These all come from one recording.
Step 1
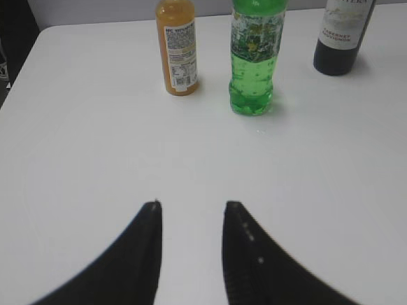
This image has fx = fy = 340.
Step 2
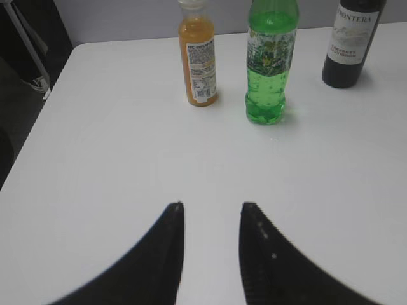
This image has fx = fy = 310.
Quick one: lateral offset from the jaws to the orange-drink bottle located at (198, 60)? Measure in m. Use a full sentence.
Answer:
The left/right displacement of the orange-drink bottle located at (198, 60) relative to the tool tip is 0.014 m left.
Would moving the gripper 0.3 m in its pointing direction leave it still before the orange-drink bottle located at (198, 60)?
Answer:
Yep
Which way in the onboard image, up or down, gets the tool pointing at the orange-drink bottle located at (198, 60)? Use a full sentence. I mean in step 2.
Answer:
In the wrist camera frame, the gripper points at the orange-drink bottle located at (198, 60) by going up.
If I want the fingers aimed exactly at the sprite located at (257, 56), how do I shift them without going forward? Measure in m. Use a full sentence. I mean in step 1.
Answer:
For the TCP to aim directly at the sprite located at (257, 56), the required in-plane correction is 0.078 m right and 0.021 m up.
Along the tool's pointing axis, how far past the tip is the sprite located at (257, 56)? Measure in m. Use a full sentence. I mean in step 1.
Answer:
Counting only the direction the gripper points, the sprite located at (257, 56) is ahead of the jaw tips by 0.300 m.
